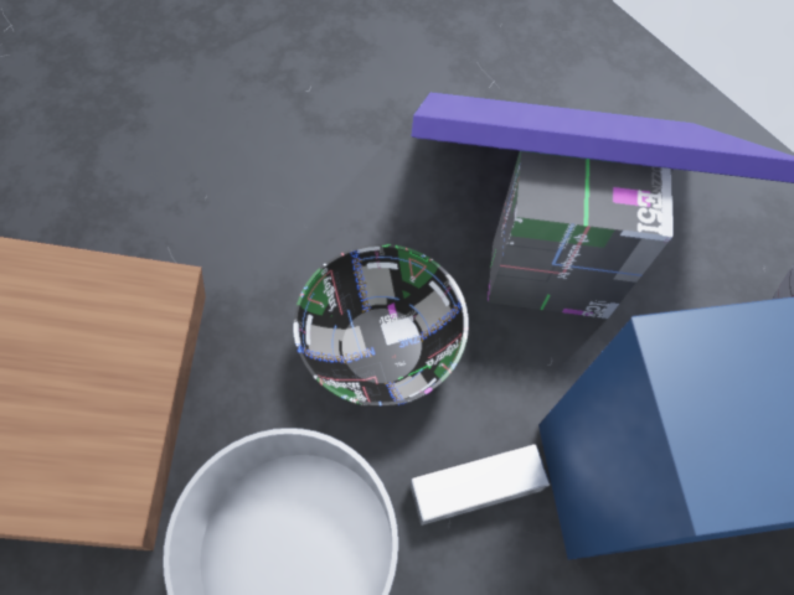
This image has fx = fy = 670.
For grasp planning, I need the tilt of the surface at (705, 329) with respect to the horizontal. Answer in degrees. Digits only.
0

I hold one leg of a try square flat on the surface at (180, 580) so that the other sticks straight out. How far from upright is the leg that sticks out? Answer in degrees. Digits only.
90

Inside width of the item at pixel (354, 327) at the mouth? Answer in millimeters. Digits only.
86

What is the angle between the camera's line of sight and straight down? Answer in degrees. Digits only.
24

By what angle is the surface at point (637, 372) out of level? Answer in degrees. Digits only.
90

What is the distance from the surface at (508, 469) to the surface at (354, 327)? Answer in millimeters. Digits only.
115

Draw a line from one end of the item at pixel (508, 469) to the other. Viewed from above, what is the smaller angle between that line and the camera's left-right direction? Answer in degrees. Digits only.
15

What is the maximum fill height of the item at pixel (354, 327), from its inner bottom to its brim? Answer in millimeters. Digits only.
37

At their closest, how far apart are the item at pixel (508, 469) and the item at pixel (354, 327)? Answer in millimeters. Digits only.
36

